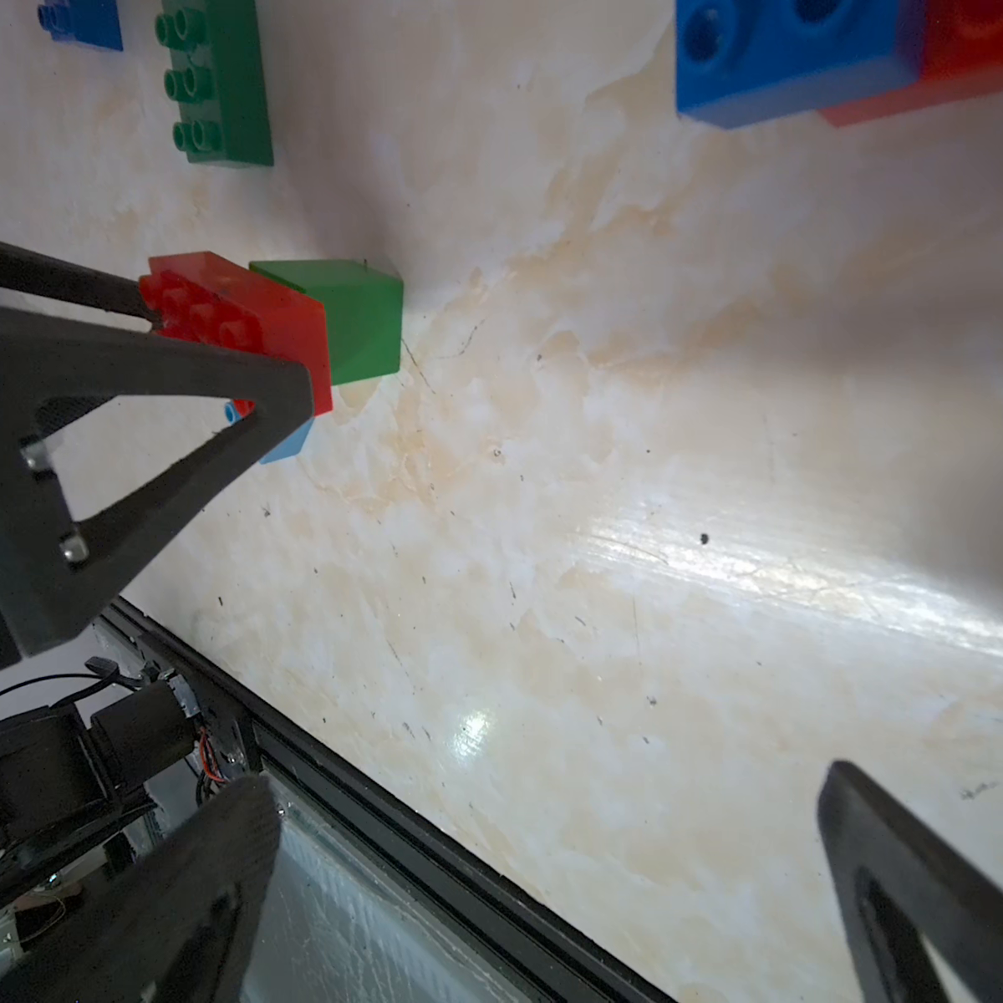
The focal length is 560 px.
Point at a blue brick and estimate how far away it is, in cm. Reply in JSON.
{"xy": [768, 57], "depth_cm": 8.3}
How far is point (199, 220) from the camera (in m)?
0.274
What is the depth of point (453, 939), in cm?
30.4
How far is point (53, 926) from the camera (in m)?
0.882
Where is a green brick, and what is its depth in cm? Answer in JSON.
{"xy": [206, 33], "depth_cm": 20.1}
